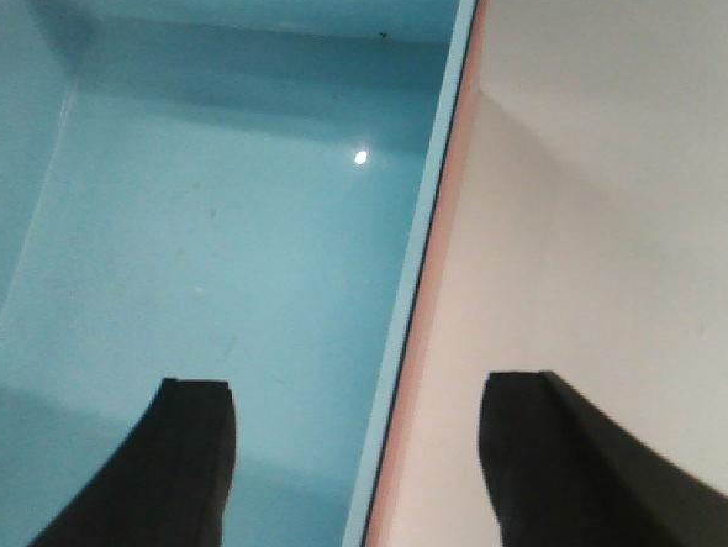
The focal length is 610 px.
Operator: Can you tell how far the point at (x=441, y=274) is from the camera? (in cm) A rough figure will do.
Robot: Close to 32 centimetres.
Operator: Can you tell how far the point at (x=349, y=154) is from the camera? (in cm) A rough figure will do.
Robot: Close to 31 centimetres.
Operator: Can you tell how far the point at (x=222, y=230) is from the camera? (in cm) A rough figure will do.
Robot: Close to 31 centimetres.
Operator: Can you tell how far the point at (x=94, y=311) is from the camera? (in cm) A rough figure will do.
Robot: Close to 32 centimetres.
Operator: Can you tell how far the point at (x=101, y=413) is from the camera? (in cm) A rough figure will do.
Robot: Close to 31 centimetres.
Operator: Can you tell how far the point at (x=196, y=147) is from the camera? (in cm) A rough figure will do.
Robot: Close to 33 centimetres.
